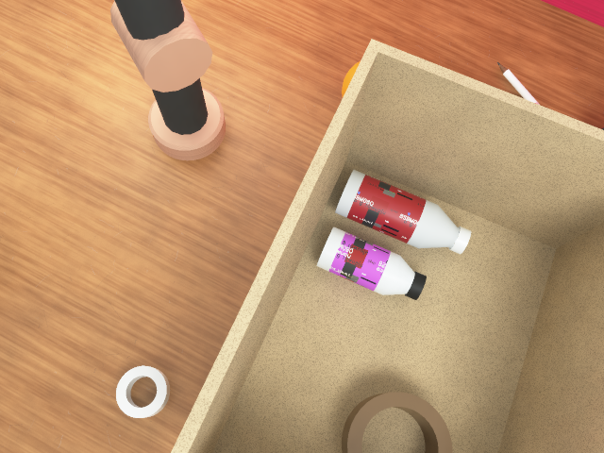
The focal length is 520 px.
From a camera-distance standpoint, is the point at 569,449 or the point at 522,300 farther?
the point at 522,300

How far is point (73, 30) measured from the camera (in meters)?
0.713

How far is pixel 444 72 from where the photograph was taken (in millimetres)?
458

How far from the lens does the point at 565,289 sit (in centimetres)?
57.0

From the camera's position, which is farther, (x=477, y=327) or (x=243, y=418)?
(x=477, y=327)

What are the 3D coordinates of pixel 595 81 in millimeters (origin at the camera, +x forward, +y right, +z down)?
(729, 409, -201)

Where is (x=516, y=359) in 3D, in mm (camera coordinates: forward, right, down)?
(596, 244, 151)

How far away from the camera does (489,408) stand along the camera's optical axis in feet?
1.893

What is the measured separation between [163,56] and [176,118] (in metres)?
0.129

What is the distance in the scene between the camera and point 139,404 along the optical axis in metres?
0.563

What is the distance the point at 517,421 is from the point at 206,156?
46.5 centimetres

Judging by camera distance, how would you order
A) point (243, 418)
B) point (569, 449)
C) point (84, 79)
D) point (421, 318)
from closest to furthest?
point (569, 449) → point (243, 418) → point (421, 318) → point (84, 79)

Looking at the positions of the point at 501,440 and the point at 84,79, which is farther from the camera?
the point at 84,79

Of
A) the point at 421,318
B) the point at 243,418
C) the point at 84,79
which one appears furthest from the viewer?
the point at 84,79

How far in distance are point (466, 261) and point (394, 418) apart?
203mm

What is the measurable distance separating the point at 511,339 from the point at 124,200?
48.6 cm

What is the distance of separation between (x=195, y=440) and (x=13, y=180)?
442mm

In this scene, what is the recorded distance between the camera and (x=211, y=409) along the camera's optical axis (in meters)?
0.377

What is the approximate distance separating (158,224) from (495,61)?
1.669 feet

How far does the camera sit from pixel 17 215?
625 millimetres

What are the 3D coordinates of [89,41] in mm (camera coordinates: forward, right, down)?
(709, -288, -249)

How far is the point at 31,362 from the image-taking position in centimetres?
57.1

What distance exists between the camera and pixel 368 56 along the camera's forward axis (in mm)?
460
